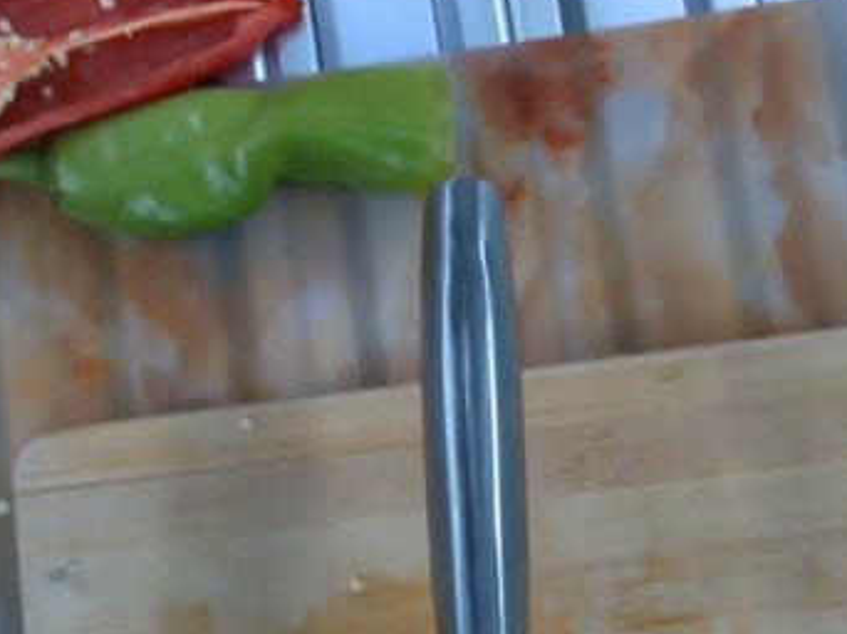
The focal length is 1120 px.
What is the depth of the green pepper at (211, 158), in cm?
33.4
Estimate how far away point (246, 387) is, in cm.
35.1
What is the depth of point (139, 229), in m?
0.342
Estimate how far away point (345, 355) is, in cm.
35.1
